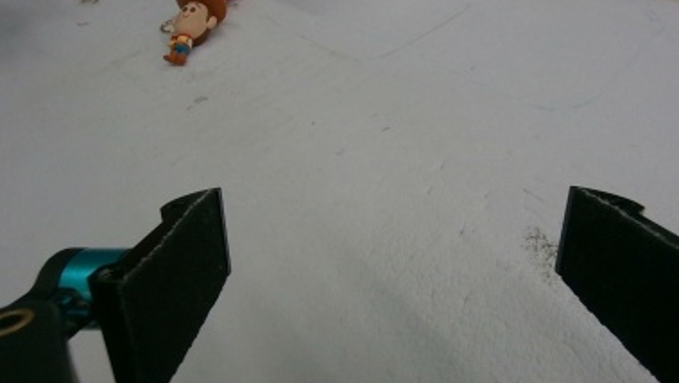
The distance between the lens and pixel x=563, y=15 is 302 mm.
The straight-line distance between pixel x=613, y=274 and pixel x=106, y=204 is 214 mm.
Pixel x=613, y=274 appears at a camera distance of 78 mm.
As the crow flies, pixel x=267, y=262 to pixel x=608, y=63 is 255 mm.
